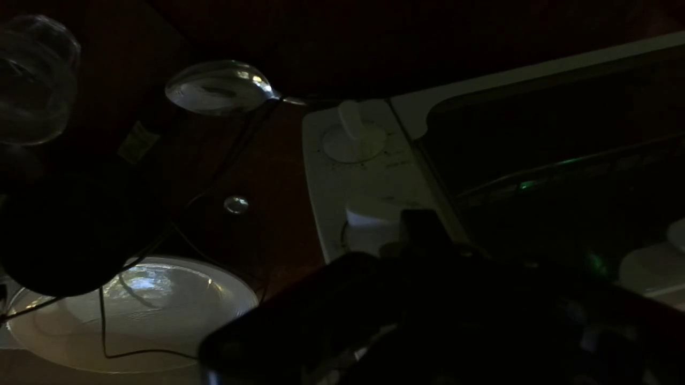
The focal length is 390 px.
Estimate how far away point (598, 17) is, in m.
0.292
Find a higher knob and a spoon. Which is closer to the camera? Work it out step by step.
Higher knob: pixel (366, 236), depth ~ 19.1 cm
Spoon: pixel (216, 88), depth ~ 24.5 cm
Compare the depths: 19.1 < 24.5
Answer: higher knob
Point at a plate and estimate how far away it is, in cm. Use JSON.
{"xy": [160, 343], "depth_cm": 43.9}
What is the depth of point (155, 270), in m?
0.362
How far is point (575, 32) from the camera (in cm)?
29.6
